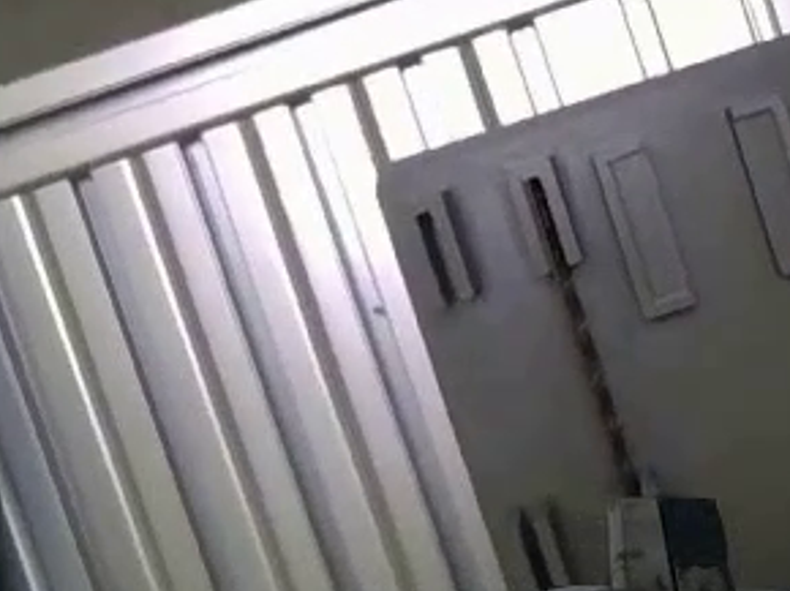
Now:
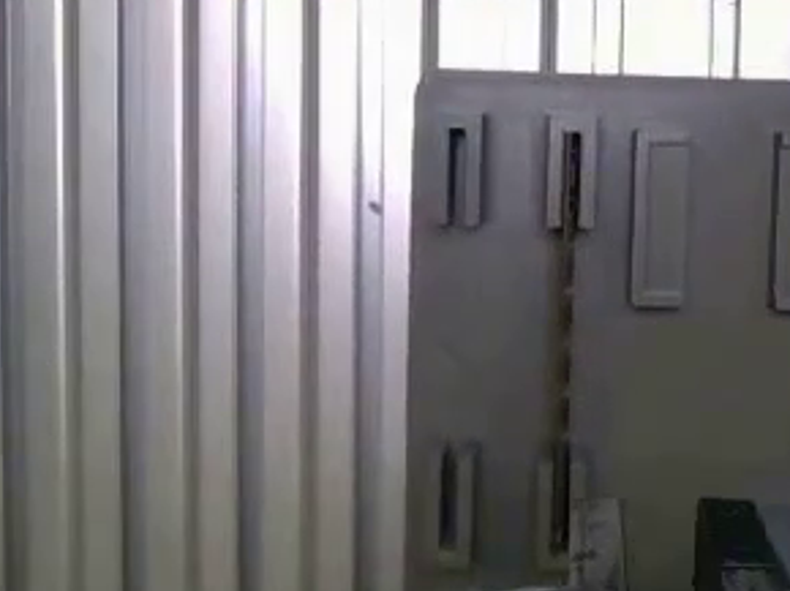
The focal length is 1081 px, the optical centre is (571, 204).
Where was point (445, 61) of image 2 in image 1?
[395, 153]
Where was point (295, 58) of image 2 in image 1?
[256, 200]
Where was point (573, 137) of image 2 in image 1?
[532, 183]
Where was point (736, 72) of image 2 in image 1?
[670, 65]
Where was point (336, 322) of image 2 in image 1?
[380, 431]
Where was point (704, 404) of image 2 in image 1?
[750, 387]
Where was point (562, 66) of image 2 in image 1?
[504, 119]
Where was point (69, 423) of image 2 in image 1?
out of view
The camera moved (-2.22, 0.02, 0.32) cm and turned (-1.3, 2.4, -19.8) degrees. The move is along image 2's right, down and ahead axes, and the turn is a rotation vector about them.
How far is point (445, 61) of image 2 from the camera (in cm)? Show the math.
Match in image 1: (395, 153)
Lens distortion: small
Corrected for the turn = (395, 153) rotated by (1.3, -2.4, 19.8) degrees = (381, 63)
Parallax in x = 381 - 445 = -64 px
Pixels from centre = 381 - 571 = -190 px
Depth = (focal length · move right - pixels from centre · move ahead) / parallax = (1081 · (-2.22) - (-190) · 0.32) / (-64) = (-2399.82 - (-60.8)) / (-64) = -2339.02 / (-64) = 36.5 cm
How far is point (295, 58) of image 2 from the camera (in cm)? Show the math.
Match in image 1: (256, 200)
Lens distortion: small
Corrected for the turn = (256, 200) rotated by (1.3, -2.4, 19.8) degrees = (231, 60)
Parallax in x = 231 - 295 = -64 px
Pixels from centre = 231 - 571 = -340 px
Depth = (focal length · move right - pixels from centre · move ahead) / parallax = (1081 · (-2.22) - (-340) · 0.32) / (-64) = (-2399.82 - (-108.8)) / (-64) = -2291.02 / (-64) = 35.8 cm
